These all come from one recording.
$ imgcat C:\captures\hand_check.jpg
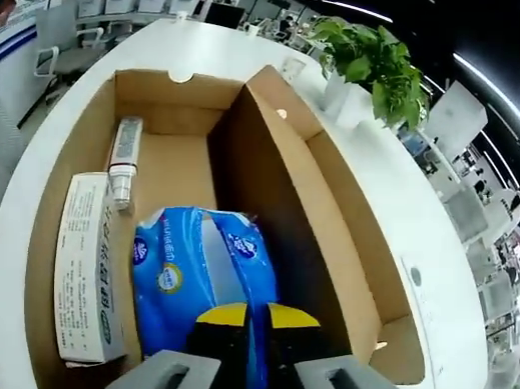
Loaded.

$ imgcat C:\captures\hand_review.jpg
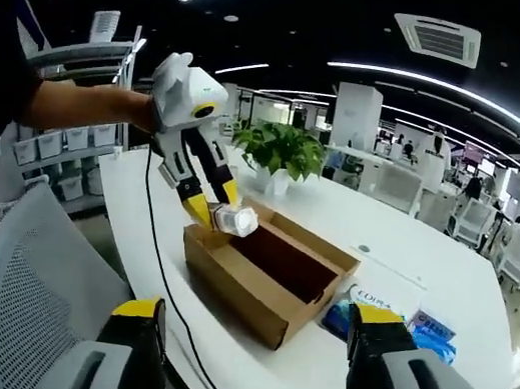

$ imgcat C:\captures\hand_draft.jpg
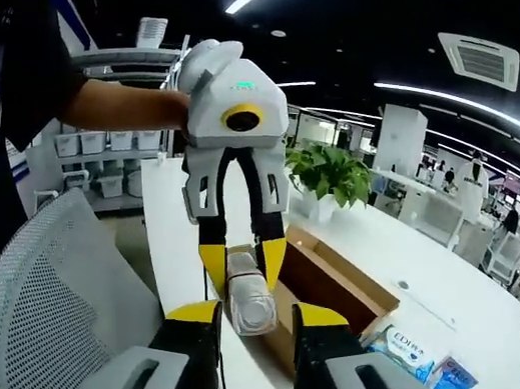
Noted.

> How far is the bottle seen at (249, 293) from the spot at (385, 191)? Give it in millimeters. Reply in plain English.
About 4604 millimeters.
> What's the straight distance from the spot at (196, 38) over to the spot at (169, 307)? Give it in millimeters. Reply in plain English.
approx 4178 millimeters
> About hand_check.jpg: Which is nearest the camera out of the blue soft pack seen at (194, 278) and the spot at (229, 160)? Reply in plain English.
The blue soft pack seen at (194, 278) is nearer.
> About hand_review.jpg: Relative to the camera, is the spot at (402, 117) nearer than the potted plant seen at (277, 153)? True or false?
false
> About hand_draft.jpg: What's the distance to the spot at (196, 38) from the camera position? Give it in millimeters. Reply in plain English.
It's 2973 millimeters away.
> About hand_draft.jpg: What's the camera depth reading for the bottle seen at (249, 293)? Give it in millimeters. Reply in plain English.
About 119 millimeters from the camera.
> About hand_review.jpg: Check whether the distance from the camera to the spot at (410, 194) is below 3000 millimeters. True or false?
true
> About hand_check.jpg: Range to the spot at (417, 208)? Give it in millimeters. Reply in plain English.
Its depth is about 460 millimeters.
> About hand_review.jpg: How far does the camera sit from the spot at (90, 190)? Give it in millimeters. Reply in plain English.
Roughly 1921 millimeters from the viewpoint.
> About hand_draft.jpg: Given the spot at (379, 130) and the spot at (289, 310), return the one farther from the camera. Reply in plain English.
The spot at (379, 130) is the more distant one.
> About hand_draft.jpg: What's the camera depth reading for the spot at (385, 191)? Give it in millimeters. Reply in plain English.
Approximately 3895 millimeters.
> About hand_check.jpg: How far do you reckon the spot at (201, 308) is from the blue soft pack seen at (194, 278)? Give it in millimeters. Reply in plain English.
Roughly 17 millimeters in a straight line.
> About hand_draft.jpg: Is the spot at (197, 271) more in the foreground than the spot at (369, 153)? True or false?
true
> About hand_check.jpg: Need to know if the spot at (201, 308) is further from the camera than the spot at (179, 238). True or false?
false
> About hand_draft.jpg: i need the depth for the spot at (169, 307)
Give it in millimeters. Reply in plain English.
Estimated at 336 millimeters.
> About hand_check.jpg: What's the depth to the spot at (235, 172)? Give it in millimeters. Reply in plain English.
Roughly 211 millimeters.
